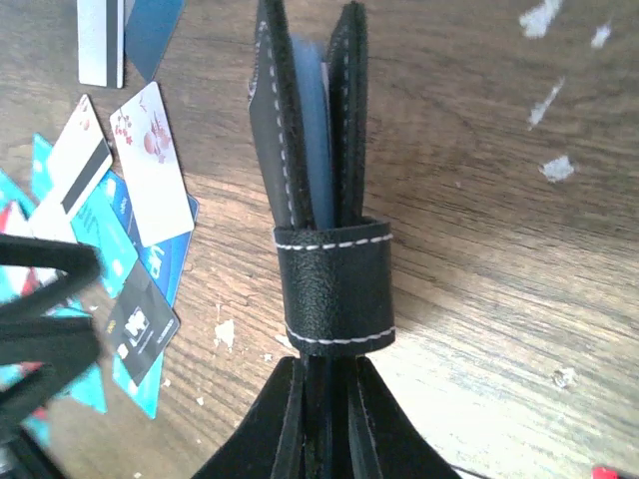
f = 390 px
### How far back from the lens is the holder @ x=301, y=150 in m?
0.068m

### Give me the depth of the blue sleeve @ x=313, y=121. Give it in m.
0.071m

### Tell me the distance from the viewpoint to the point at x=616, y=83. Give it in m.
0.106m

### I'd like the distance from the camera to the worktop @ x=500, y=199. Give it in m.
0.127m

